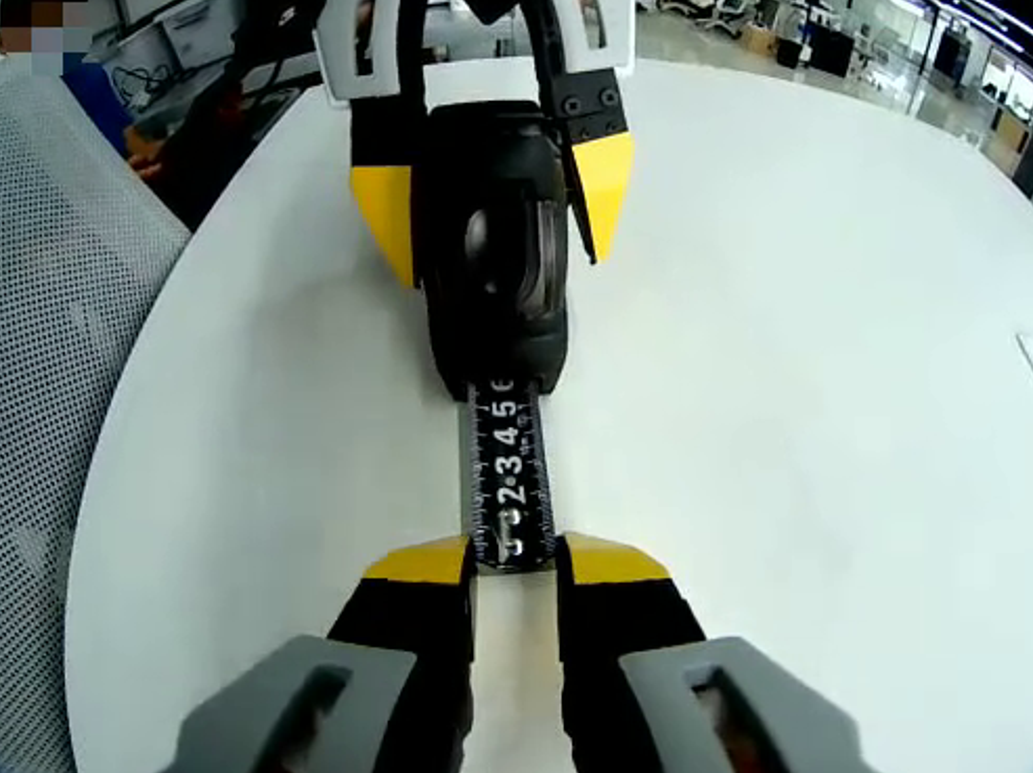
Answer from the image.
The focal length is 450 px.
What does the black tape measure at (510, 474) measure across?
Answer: Approximately 2.2 cm
